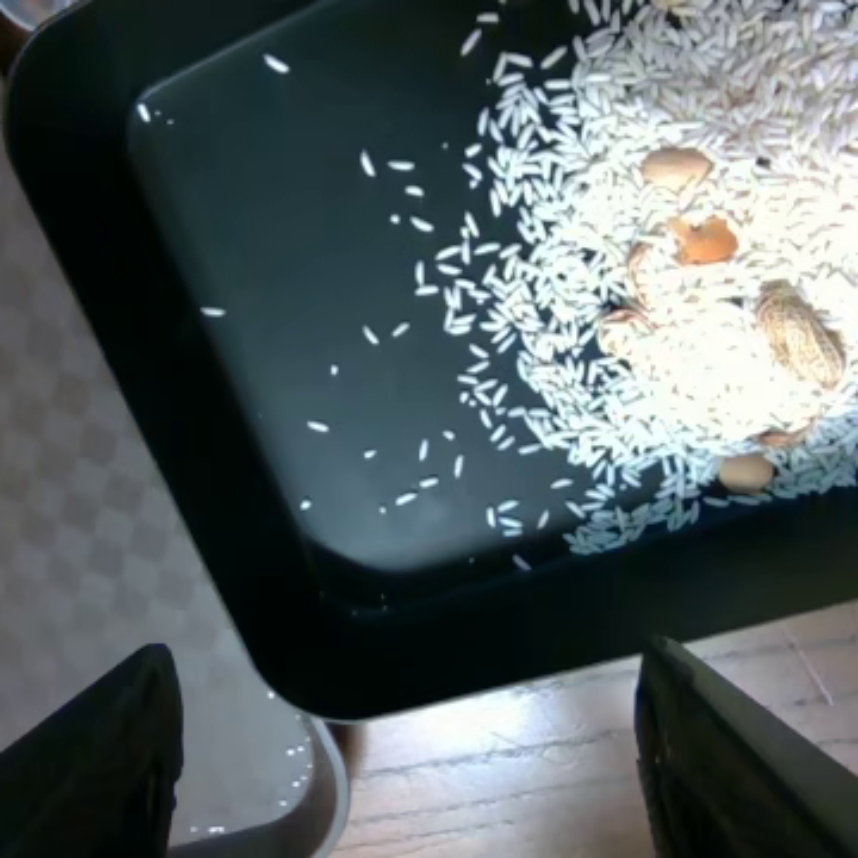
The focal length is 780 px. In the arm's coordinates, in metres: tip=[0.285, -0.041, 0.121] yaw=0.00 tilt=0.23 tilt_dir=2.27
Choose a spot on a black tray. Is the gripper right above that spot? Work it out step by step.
Black tray: pixel (234, 511)
Where the gripper would land: (464, 433)
Gap right in the image ≈ -0.062 m
Gap up in the image ≈ -0.021 m
Image right, in the arm's axes = (cos(yaw), sin(yaw)) = (cos(0.00), sin(0.00)) = (1.000, 0.000)
Image up, in the arm's axes = (-sin(yaw), cos(yaw)) = (0.000, 1.000)
Move = gap right × image right + gap up × image up = -0.062 × (1.000, 0.000) + (-0.021) × (0.000, 1.000) = (-0.062, -0.021) m
New position = tip + move = (0.285, -0.041) + (-0.062, -0.021) = (0.223, -0.062) m
Length of the move = √((-0.062)² + (-0.021)²) = 0.065 m
Lined up (within 0.02 m)? 0.065 ≥ 0.02, so no
